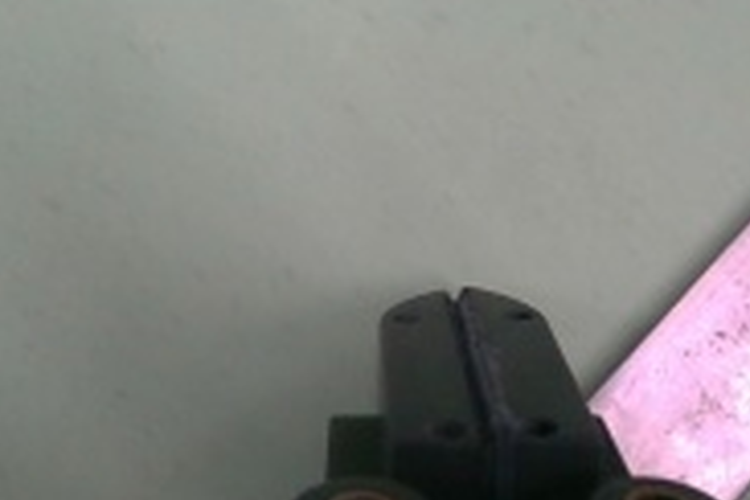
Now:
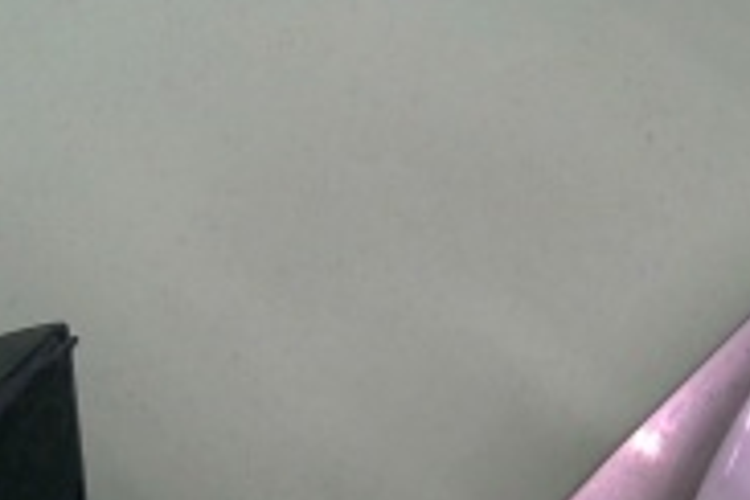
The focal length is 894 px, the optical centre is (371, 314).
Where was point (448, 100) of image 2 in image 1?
[475, 5]
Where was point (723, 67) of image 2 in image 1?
out of view
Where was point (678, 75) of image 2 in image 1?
out of view
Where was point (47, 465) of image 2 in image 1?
on the gripper
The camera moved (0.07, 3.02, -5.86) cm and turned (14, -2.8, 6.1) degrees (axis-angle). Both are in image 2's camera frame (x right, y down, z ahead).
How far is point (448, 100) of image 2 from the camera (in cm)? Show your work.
Same point in image 1: (475, 5)
Lens distortion: small
Without the rotation = (475, 5) rotated by (-14, 2.8, -6.1) degrees = (492, 222)
Disparity in y = 222 - 100 = 122 px
Pixels from centre = 222 - 314 = -92 px
Depth = (focal length × move down - pixels from centre × move ahead) / disparity = (894 × 3.02 - (-92) × (-5.86)) / 122 = (2699.88 - 539.12) / 122 = 2160.76 / 122 = 17.7 cm
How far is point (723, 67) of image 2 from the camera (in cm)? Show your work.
Same point in image 1: out of view, so can't triangulate
Depth ≈ 17.0 cm
